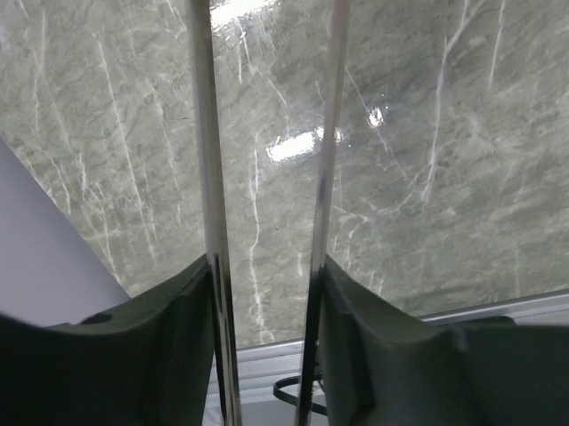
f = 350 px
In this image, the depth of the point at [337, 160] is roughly 25.9 cm.
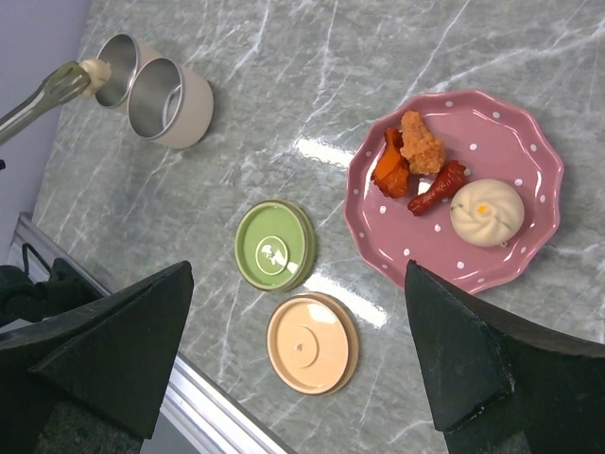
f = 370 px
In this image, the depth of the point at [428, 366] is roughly 11.8 cm.
